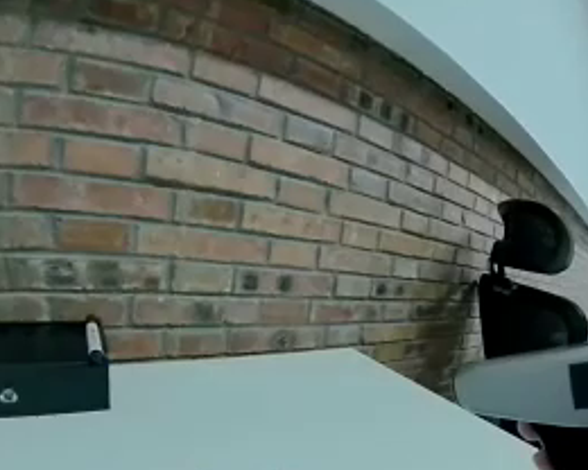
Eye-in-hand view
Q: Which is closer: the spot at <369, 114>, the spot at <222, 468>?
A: The spot at <222, 468>
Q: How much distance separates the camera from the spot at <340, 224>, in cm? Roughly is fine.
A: 74 cm
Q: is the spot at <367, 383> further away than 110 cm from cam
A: No
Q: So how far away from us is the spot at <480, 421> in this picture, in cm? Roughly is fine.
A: 49 cm
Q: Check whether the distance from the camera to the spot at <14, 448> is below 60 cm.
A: Yes
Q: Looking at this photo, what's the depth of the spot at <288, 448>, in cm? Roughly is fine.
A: 35 cm
